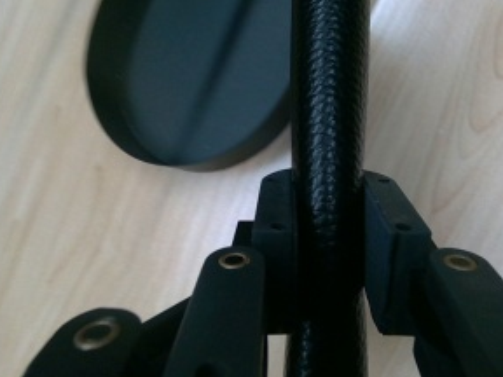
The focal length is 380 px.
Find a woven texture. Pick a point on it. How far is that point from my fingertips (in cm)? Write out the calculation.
Where the fingertips would meet: pixel (320, 205), depth: about 11.4 cm
Woven texture: pixel (330, 75), depth: about 9.6 cm
Forward = object depth - fingertip depth = 9.6 - 11.4 = -1.8 cm
Right of the fingertips: about 0.1 cm
Down from the fingertips: about -3.4 cm
Straight-line distance = sqrt(forward^2 + right^2 + down^2) = sqrt((-1.8)^2 + 0.1^2 + (-3.4)^2) = 3.8 cm
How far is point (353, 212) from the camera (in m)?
0.095
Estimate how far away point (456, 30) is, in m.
0.202
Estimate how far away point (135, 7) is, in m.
0.269
